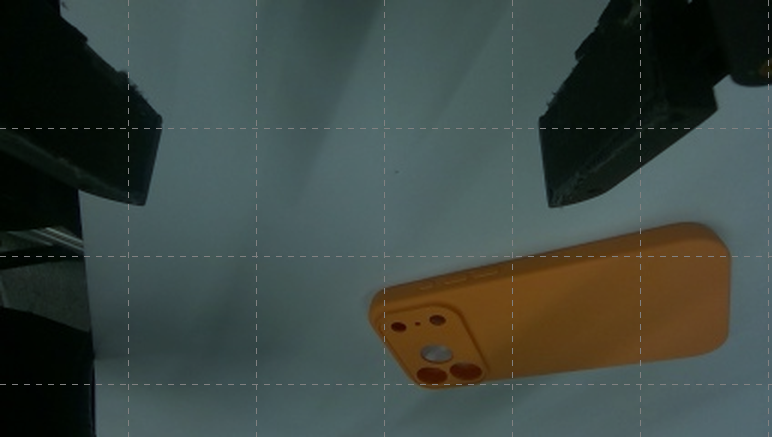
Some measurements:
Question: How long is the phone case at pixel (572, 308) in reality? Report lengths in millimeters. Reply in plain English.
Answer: The maximum extent of the phone case at pixel (572, 308) is roughly 150 mm.

